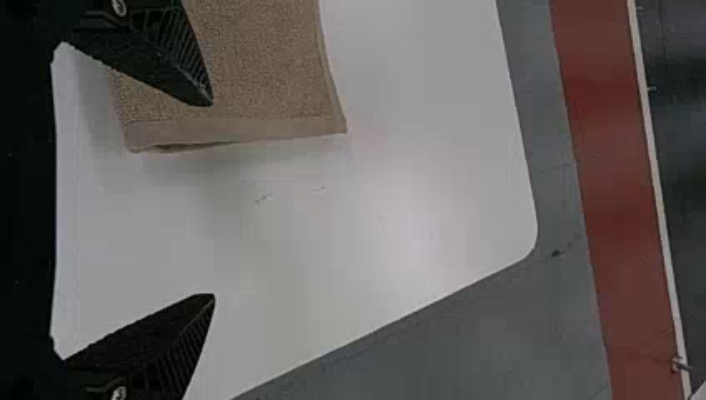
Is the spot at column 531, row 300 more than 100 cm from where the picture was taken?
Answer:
yes
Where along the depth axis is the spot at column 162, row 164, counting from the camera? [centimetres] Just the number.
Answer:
24.8
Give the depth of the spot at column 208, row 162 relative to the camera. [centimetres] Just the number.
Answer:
26.2
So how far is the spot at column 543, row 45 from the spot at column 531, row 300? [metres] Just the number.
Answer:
1.282
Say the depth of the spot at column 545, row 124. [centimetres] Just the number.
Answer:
181.5
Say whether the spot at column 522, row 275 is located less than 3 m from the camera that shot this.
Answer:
yes
